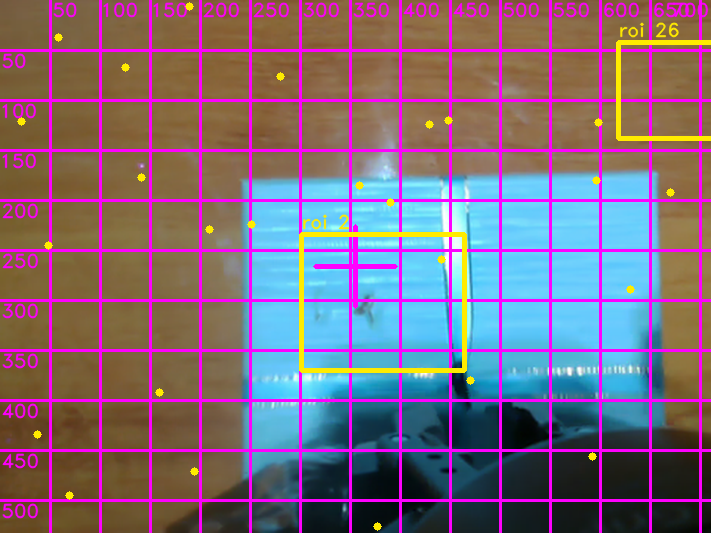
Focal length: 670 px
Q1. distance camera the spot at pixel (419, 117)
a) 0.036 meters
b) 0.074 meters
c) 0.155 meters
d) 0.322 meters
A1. d

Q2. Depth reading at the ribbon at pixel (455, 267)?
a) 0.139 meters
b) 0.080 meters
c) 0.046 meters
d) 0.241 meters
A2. d

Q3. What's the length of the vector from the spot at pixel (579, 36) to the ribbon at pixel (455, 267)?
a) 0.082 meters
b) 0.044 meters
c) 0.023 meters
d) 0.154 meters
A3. d

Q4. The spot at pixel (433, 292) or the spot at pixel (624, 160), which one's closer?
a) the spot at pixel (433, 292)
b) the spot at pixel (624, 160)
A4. a

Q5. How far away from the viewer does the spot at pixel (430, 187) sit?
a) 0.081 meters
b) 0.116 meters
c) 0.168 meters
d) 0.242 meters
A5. d

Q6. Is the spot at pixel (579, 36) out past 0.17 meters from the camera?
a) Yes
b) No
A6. a

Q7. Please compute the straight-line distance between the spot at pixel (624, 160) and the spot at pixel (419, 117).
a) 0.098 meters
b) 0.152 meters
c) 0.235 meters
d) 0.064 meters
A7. a

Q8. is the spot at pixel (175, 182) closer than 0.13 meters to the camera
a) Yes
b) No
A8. b

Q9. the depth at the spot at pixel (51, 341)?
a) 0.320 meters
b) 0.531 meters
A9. a

